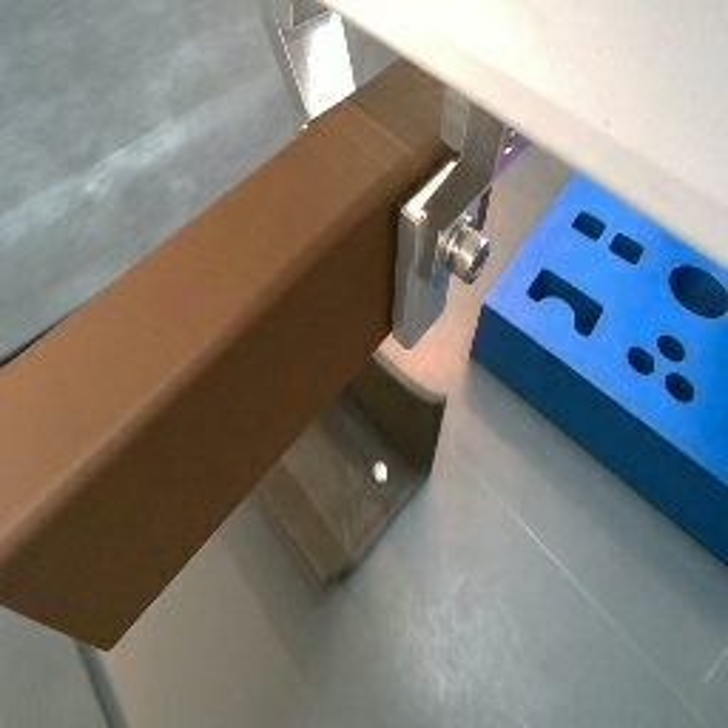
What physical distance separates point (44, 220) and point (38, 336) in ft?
0.249

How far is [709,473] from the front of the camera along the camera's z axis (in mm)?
271

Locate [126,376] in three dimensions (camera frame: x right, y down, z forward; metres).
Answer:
(-0.042, 0.002, 0.081)

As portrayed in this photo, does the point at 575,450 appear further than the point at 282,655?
Yes

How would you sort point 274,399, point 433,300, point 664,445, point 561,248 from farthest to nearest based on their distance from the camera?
point 561,248 → point 664,445 → point 433,300 → point 274,399

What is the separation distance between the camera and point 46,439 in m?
0.076

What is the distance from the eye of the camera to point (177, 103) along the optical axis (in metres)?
0.430

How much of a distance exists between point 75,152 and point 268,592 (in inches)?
13.20

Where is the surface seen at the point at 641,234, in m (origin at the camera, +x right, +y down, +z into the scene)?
(0.241, -0.082, 0.371)

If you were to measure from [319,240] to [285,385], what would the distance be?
26 mm

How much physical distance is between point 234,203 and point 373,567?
0.234m

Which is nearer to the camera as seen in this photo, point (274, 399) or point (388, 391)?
point (274, 399)

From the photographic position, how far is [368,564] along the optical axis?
294mm

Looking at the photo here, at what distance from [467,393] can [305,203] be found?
0.919ft

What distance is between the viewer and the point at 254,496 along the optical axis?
0.325 m

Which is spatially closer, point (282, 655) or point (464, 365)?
point (282, 655)

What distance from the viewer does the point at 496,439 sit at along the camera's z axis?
1.108ft

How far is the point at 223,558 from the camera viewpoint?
0.970 feet

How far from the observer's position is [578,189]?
39.9cm

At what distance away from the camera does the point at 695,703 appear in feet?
0.842

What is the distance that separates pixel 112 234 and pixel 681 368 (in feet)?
1.537

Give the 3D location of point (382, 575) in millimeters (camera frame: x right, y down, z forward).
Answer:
(18, 104, 291)

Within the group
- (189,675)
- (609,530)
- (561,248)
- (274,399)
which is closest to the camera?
(274,399)
